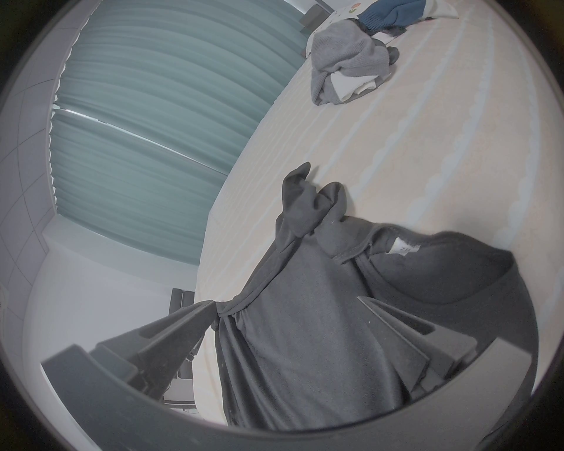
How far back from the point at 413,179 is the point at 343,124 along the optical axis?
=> 108 millimetres
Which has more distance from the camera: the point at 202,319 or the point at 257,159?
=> the point at 257,159
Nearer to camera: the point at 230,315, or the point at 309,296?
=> the point at 309,296
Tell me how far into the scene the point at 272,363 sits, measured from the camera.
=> 176 millimetres
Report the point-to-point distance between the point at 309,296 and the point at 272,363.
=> 125 millimetres
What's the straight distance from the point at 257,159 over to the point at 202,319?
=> 619 millimetres
